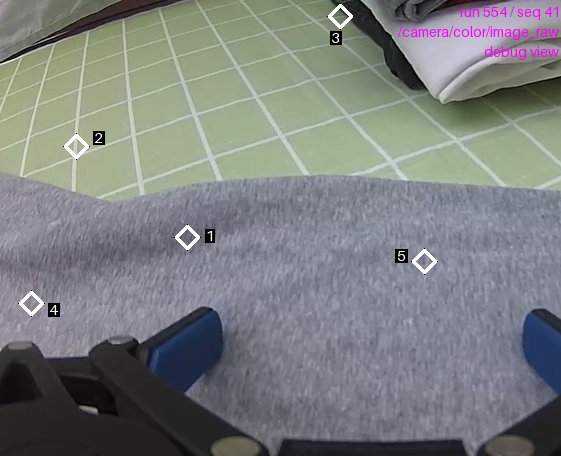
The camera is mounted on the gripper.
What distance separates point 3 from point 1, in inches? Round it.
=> roughly 10 inches
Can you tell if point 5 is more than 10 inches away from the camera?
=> nope
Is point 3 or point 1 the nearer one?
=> point 1
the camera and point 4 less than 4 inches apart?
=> nope
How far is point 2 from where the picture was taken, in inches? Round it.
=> roughly 10 inches
